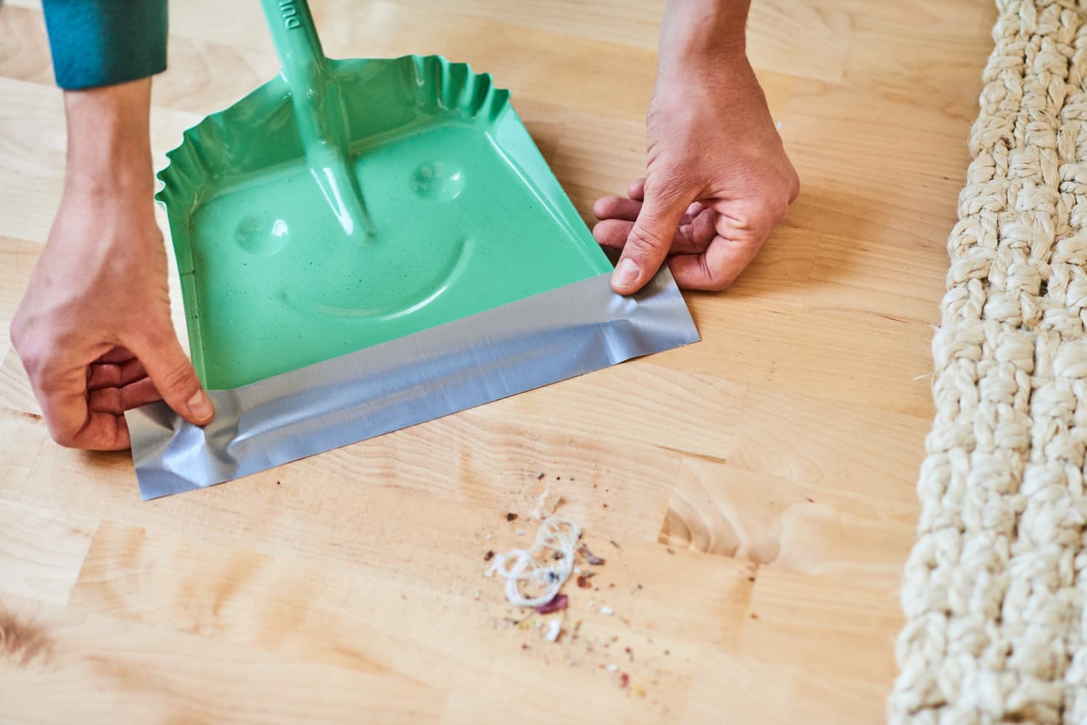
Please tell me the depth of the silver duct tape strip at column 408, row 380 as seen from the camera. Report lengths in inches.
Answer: ~33.4 in
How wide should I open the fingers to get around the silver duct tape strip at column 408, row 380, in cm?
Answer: ~4.8 cm
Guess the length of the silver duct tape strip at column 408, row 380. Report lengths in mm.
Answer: ~330 mm
